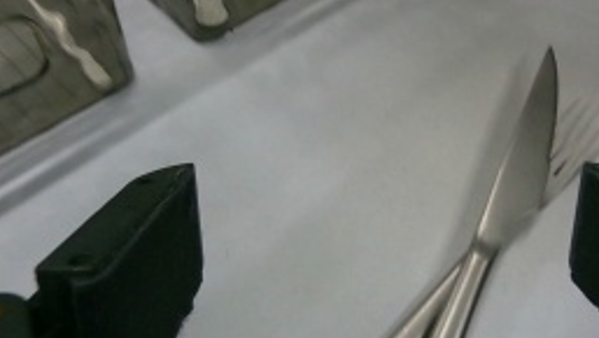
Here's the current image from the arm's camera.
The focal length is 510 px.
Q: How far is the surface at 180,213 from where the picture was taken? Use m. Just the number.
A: 0.089
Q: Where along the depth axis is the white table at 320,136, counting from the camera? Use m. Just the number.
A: 0.237
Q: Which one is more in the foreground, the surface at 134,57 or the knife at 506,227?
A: knife at 506,227
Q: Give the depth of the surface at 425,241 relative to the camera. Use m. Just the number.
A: 0.212
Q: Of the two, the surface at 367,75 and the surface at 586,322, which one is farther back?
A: surface at 367,75
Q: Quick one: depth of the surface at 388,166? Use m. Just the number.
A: 0.231
